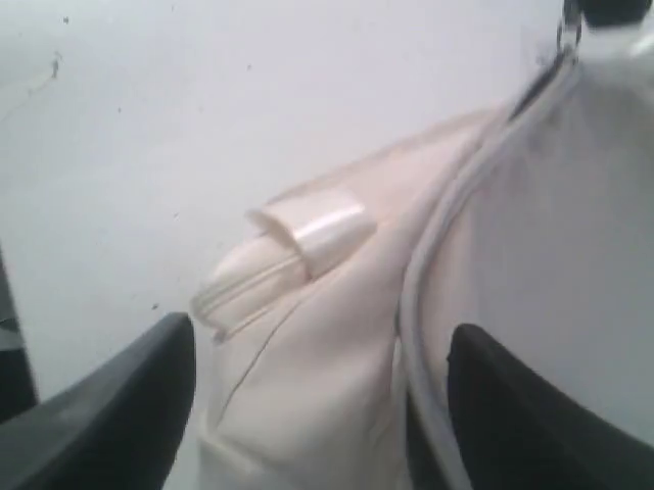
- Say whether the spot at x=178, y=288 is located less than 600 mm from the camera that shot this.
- Yes.
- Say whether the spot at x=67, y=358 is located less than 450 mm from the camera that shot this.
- Yes.
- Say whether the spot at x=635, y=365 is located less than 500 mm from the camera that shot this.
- Yes.
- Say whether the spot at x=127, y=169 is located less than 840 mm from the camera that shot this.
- Yes.
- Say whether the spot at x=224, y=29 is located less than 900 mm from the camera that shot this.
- Yes.
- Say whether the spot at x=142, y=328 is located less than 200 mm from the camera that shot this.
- No.
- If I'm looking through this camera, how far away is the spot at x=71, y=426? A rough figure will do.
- The spot at x=71, y=426 has a depth from the camera of 70 mm.
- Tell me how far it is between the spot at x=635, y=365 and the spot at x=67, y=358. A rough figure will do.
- The distance separating the spot at x=635, y=365 and the spot at x=67, y=358 is roughly 358 mm.
